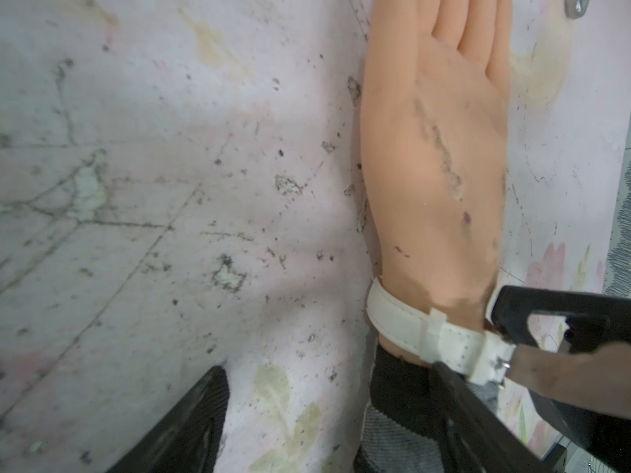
Compute the norm of the vector from the surface at column 429, row 274 to the surface at column 398, row 121. Measure in cm. Round it.
Answer:
Close to 5 cm.
Compute the norm of the vector from the surface at column 520, row 73 to the surface at column 225, row 390. Measure in cm. Round it.
Answer:
Close to 25 cm.
Compute the norm of the vector from the surface at column 525, row 242 to the surface at column 296, row 239. Measure in cm. Round it.
Answer:
Close to 22 cm.
For this image, determine the depth of the surface at column 520, row 73. Measure in cm. Round it.
Answer:
That's 18 cm.
How far into the scene is the surface at column 225, row 390, counting from the camera (cm)? Round it.
Answer:
10 cm from the camera.
From where this photo was taken, how far away is the surface at column 398, row 121 (cm)? Round it.
Answer:
Close to 9 cm.
